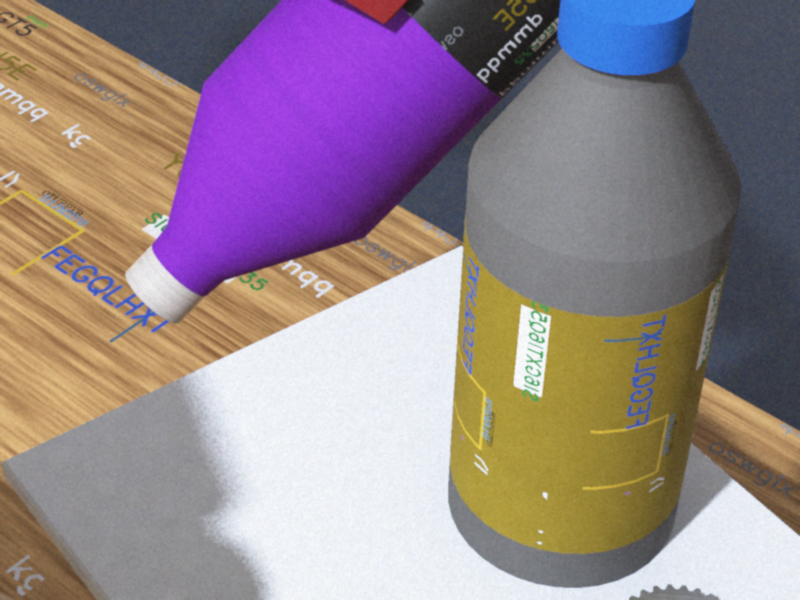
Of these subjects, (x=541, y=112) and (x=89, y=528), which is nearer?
(x=541, y=112)

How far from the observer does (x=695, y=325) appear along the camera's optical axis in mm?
416

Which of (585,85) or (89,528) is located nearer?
(585,85)

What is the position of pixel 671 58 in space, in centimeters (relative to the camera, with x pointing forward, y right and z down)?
(37.9, 6.1, -5.4)

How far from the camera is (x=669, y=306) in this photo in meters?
0.40

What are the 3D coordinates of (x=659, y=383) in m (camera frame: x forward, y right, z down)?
(0.422, 0.065, 0.021)

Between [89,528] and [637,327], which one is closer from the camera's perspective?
[637,327]

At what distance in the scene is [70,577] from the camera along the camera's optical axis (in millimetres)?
818

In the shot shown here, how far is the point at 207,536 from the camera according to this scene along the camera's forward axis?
0.48m

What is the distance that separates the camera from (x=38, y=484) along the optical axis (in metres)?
0.49

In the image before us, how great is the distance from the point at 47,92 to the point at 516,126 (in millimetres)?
768

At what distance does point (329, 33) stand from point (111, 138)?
1.597ft

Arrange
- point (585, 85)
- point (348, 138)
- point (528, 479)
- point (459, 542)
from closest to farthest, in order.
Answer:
point (585, 85), point (528, 479), point (459, 542), point (348, 138)

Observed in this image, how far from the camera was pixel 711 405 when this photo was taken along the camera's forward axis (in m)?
0.92

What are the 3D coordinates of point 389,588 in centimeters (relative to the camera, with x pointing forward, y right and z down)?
(46.9, -0.3, 8.0)

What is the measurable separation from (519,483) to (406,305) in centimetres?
12.1

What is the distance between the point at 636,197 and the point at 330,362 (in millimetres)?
172

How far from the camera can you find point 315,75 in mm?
621

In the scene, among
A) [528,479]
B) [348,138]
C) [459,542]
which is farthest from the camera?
[348,138]

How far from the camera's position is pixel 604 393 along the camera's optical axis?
1.374ft

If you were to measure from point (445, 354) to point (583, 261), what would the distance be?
0.15m

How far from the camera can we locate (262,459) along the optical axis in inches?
19.82

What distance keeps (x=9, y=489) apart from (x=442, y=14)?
0.38m
